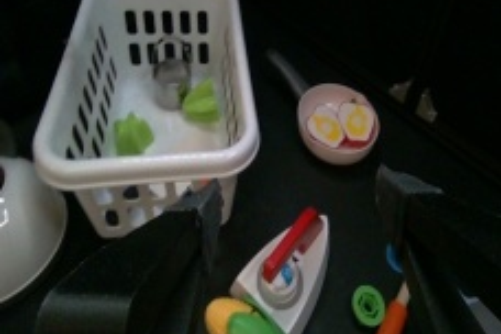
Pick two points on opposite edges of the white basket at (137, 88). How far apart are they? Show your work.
Real size ≈ 20.2 cm
Edges: (45, 107), (253, 107)
Size in pixels = 253 - 45 = 208 px
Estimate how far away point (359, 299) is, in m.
0.35
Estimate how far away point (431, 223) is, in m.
0.10
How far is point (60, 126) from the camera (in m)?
0.33
